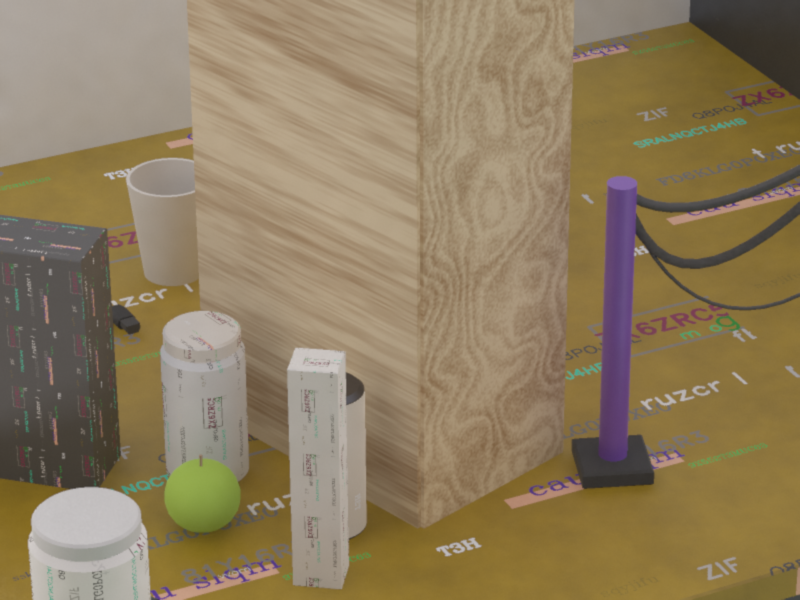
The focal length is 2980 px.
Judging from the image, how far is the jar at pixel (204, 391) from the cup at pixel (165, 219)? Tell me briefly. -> Roughly 0.35 meters in a straight line.
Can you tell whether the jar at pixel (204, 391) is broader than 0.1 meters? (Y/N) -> N.
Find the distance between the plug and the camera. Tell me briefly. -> Its depth is about 2.68 meters.
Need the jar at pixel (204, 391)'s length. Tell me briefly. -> Somewhere around 0.12 meters.
